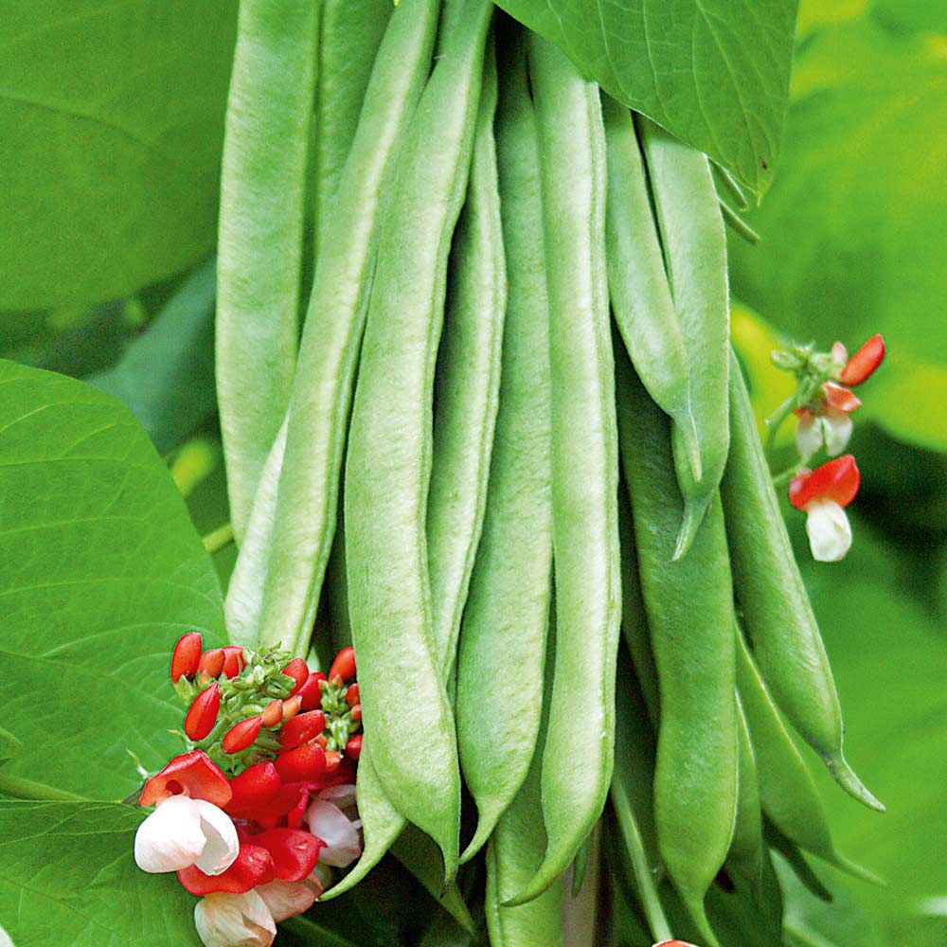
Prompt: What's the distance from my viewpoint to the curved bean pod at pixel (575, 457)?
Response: 456 mm.

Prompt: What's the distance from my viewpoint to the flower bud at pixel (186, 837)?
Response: 408 mm.

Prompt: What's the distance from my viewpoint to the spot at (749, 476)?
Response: 490 mm.

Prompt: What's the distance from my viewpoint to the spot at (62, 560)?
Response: 488 mm.

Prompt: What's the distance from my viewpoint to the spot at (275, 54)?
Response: 526 mm.

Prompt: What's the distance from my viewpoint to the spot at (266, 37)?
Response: 524 mm.

